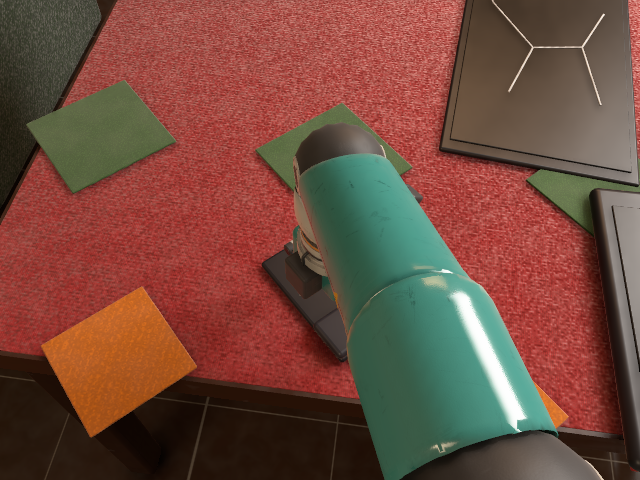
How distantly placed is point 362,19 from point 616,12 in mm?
421

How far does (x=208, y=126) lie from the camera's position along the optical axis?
2.848 ft

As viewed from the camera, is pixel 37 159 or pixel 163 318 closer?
pixel 163 318

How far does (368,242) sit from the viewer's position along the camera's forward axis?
324 mm

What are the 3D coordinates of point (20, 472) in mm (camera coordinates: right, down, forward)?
(-637, 495, 1290)

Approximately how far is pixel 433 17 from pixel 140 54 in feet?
1.580

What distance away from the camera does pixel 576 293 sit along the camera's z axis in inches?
28.55

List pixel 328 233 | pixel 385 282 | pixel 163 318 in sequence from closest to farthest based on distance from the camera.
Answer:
pixel 385 282, pixel 328 233, pixel 163 318

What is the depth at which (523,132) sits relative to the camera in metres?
0.852

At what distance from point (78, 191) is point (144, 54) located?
0.278m

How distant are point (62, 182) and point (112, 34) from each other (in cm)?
30.5

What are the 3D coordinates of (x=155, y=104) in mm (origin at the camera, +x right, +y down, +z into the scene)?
(-242, -199, 891)

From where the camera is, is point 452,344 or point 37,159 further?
point 37,159

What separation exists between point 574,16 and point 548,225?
430 mm

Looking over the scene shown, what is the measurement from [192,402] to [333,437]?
0.329 metres

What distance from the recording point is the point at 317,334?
68.6cm

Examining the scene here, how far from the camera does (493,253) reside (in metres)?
0.755

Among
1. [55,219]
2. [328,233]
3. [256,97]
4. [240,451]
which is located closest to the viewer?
[328,233]

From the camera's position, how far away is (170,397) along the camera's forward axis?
1.384 meters

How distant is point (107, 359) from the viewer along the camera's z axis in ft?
2.186

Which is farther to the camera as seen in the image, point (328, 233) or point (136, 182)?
point (136, 182)

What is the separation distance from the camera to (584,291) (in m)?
0.727

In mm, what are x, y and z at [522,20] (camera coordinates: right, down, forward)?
(331, -358, 990)
